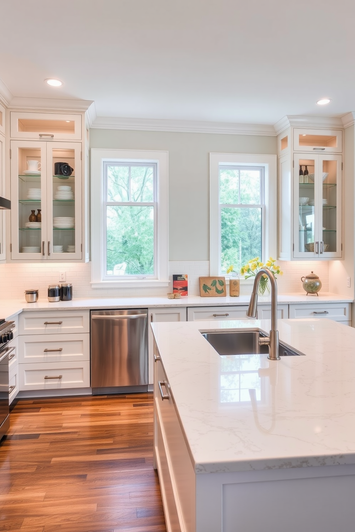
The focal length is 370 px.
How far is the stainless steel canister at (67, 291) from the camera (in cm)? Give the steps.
Edges: (66, 283), (66, 301)
Physical size ≈ 18.0 cm
Size in pixels = 301 - 283 = 18 px
Distance = focal length · physical size / size in pixels = 370 · 18.0 / 18 = 370.0 cm
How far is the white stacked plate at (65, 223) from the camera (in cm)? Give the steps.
Edges: (52, 223), (74, 223)
Physical size ≈ 22.0 cm
Size in pixels = 74 - 52 = 22 px
Distance = focal length · physical size / size in pixels = 370 · 22.0 / 22 = 370.0 cm
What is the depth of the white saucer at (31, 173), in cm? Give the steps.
Edges: (23, 172), (41, 173)
Physical size ≈ 16.9 cm
Size in pixels = √((41 - 23)² + (173 - 172)²) = 18 px
Distance = focal length · physical size / size in pixels = 370 · 16.9 / 18 = 347.4 cm
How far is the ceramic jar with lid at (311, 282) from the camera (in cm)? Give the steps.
Edges: (311, 271), (311, 294)
Physical size ≈ 25.7 cm
Size in pixels = 294 - 271 = 23 px
Distance = focal length · physical size / size in pixels = 370 · 25.7 / 23 = 413.4 cm
